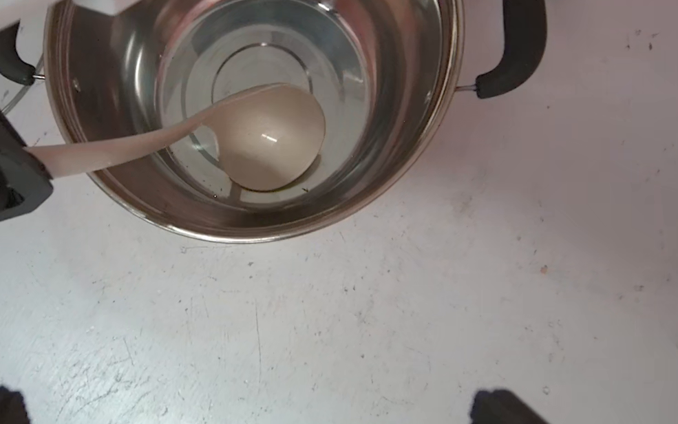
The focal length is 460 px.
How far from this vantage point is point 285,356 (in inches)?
14.43

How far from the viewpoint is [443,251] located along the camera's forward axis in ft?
1.263

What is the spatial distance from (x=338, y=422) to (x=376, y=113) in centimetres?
22.1

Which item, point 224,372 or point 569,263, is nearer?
point 224,372

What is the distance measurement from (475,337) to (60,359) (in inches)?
12.72

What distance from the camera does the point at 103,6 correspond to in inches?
4.31

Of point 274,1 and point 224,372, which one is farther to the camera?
point 274,1

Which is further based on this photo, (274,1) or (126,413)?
(274,1)

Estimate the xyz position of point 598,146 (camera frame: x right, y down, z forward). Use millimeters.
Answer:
(199, -52, 404)

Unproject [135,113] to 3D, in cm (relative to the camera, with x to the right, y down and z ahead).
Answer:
(-16.8, -7.5, 35.1)

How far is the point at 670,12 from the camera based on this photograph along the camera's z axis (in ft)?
1.391

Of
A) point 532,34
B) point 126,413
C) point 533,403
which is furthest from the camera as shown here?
point 533,403

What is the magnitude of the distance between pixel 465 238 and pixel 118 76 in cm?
29.9

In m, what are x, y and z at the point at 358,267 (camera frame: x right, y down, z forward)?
(0.011, 0.038, 0.378)

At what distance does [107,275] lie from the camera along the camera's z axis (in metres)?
0.363

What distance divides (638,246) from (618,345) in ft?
0.230

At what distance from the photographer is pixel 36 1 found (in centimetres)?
9.0

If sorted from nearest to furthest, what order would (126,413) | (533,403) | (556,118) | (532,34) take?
(532,34) → (126,413) → (533,403) → (556,118)

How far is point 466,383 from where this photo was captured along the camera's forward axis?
375 millimetres

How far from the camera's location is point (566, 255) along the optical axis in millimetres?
392

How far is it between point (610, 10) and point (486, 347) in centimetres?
28.2

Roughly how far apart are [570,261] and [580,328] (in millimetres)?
44

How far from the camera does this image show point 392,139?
323mm
